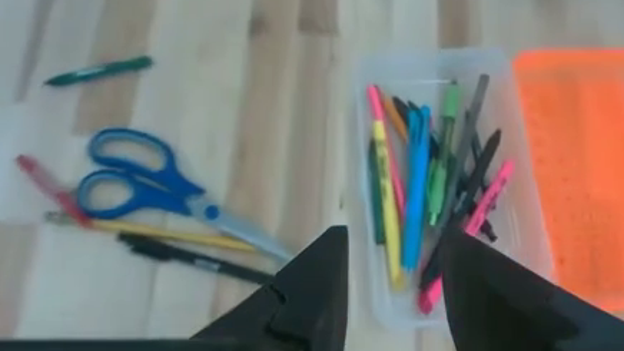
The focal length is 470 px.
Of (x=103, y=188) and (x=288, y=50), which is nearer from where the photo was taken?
(x=103, y=188)

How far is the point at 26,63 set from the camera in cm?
41.7

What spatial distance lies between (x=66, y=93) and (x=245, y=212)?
186 mm

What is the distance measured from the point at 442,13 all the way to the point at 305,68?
144 millimetres

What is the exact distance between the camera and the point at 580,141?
0.388m

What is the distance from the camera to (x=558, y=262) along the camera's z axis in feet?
1.180

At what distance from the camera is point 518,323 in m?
0.065

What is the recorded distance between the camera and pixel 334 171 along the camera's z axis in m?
0.387

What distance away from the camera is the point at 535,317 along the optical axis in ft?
0.204

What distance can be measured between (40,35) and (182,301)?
0.268 m

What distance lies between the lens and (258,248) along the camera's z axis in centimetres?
36.8

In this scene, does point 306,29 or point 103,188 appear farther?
point 306,29

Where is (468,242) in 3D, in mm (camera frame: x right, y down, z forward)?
(32, 14, 93)

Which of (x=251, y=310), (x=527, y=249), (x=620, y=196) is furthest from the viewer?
(x=620, y=196)

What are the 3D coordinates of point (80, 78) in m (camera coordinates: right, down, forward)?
(-0.196, -0.083, 0.411)

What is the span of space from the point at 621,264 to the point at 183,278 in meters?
0.348

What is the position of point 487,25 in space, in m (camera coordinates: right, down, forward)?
(0.168, -0.144, 0.428)

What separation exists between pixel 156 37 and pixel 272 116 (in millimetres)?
129

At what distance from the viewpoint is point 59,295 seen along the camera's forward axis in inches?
14.21

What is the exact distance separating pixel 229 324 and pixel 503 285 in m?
0.043

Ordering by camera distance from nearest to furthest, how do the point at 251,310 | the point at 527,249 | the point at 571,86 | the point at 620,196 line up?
the point at 251,310
the point at 527,249
the point at 620,196
the point at 571,86

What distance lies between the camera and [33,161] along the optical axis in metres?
0.391
